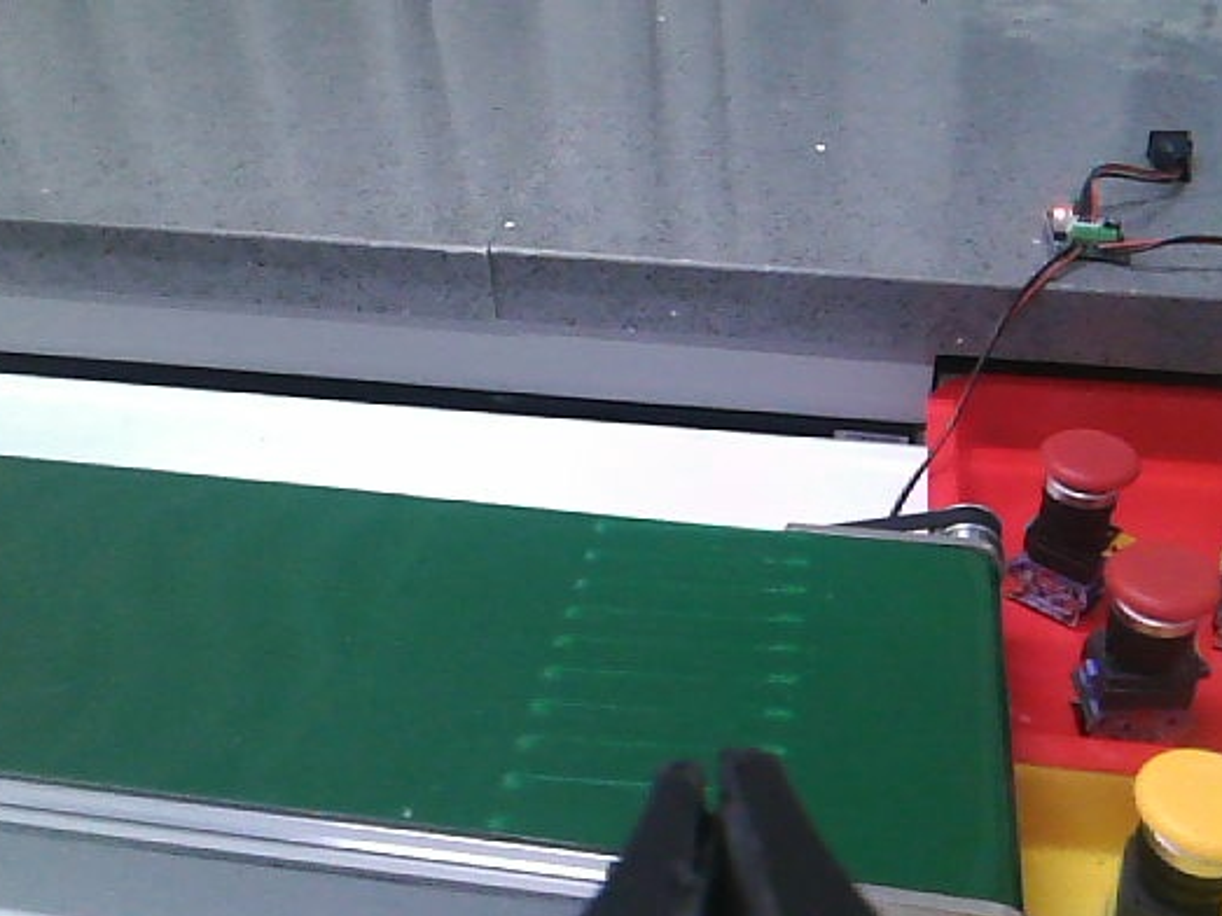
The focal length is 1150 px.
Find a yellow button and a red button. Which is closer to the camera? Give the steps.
Yellow button: pixel (1209, 807), depth ~ 31.4 cm
Red button: pixel (1089, 461), depth ~ 44.4 cm
Comparison: 31.4 < 44.4
Closer: yellow button
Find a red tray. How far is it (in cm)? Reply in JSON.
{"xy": [1204, 438], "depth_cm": 56.6}
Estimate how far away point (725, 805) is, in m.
0.100
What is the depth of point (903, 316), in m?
0.544
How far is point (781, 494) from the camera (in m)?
0.559
